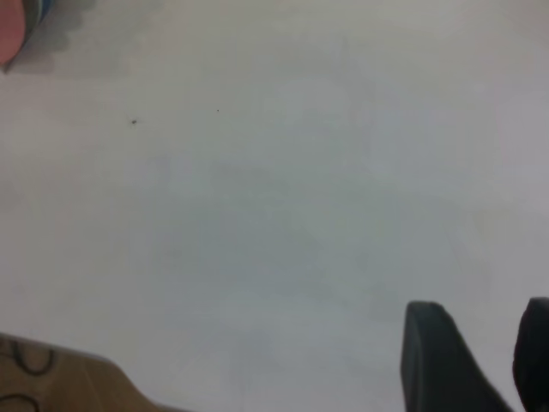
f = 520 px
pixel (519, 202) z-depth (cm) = 49.7
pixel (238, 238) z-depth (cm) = 48.8
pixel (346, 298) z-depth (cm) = 45.4
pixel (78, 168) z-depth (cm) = 53.6
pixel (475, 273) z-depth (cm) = 46.2
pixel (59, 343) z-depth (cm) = 44.2
